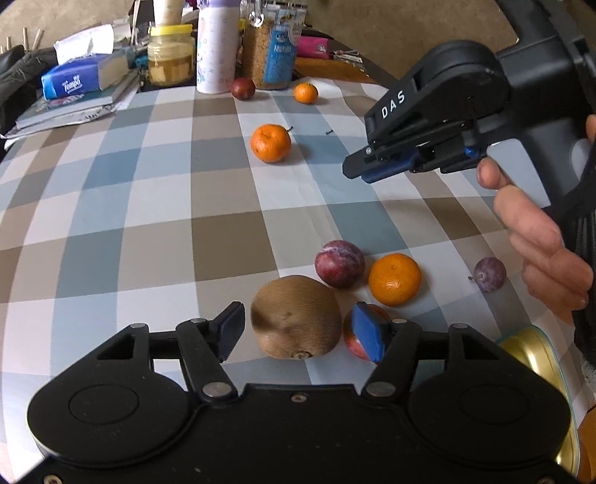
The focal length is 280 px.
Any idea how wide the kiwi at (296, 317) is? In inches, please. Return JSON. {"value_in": 1.9}
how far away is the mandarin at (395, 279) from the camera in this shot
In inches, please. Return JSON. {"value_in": 7.4}
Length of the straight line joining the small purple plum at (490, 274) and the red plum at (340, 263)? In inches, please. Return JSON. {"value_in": 6.0}
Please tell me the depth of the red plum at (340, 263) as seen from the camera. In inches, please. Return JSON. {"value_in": 7.5}
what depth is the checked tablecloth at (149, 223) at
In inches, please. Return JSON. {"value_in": 8.5}
